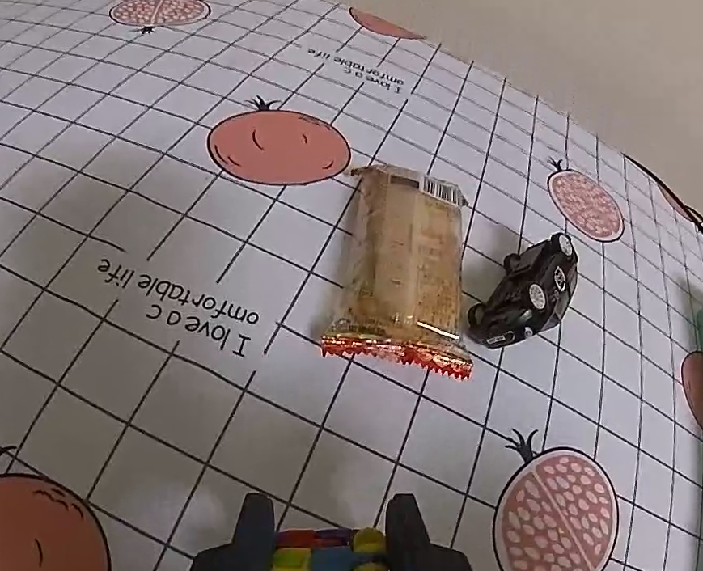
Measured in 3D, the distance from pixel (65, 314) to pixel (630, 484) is 24.8 centimetres.
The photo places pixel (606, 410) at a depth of 20.8 centimetres.
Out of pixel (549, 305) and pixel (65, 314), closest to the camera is pixel (65, 314).
